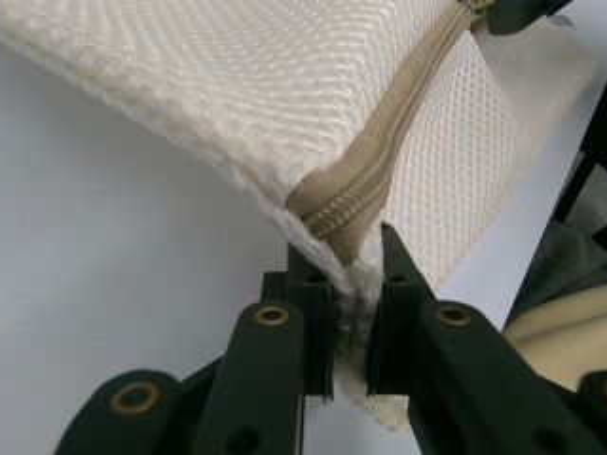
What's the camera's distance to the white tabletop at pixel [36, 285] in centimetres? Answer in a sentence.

Its depth is about 9.8 cm.

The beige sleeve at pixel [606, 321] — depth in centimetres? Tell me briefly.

Approximately 22.0 cm.

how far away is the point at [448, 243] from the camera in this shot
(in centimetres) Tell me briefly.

Maybe 14.1 cm.

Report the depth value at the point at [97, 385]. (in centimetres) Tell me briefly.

Around 9.5 cm.

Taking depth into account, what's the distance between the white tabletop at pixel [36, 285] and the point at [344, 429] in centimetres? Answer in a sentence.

I'd say 8.4 cm.

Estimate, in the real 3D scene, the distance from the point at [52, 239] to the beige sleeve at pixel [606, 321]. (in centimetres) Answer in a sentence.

I get 25.8 cm.

